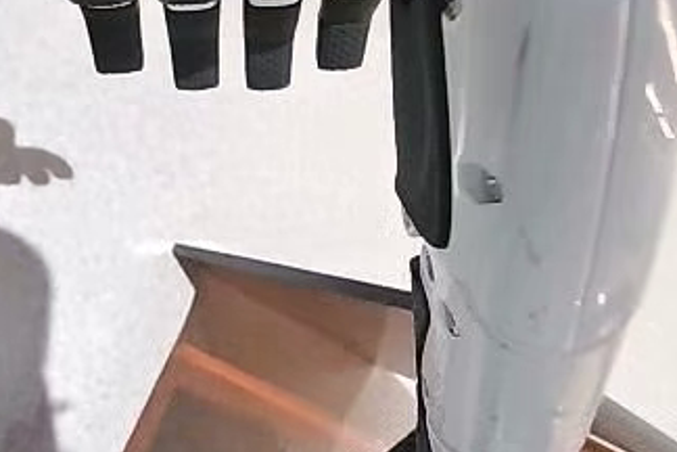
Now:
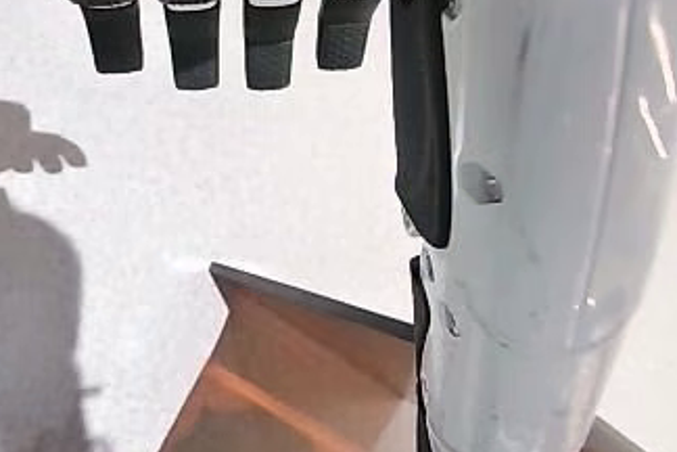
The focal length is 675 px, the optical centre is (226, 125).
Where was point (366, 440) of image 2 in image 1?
[340, 408]
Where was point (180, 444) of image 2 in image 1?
[153, 425]
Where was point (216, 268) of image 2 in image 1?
[179, 250]
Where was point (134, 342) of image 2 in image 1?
[101, 328]
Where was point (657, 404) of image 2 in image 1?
[622, 355]
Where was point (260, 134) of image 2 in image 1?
[217, 115]
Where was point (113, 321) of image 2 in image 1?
[78, 308]
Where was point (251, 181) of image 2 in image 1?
[211, 161]
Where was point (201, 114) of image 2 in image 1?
[156, 97]
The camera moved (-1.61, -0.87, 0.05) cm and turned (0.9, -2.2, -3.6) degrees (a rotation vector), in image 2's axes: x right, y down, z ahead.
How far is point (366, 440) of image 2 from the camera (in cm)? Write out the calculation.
Same point in image 1: (340, 408)
Lens distortion: small
With the camera's turn undone = (340, 408) rotated by (-0.9, 2.2, 3.6) degrees = (349, 430)
Parallax in x = 349 - 366 = -17 px
Pixels from centre = 349 - 226 = 123 px
Depth = (focal length * move right - pixels from centre * move ahead) / parallax = (675 * (-1.61) - 123 * 0.05) / (-17) = (-1086.75 - 6.15) / (-17) = -1092.9 / (-17) = 64.3 cm
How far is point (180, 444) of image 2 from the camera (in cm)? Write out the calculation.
Same point in image 1: (153, 425)
Lens distortion: small
With the camera's turn undone = (153, 425) rotated by (-0.9, 2.2, 3.6) degrees = (160, 432)
Parallax in x = 160 - 180 = -20 px
Pixels from centre = 160 - 226 = -66 px
Depth = (focal length * move right - pixels from centre * move ahead) / parallax = (675 * (-1.61) - (-66) * 0.05) / (-20) = (-1086.75 - (-3.3)) / (-20) = -1083.45 / (-20) = 54.2 cm
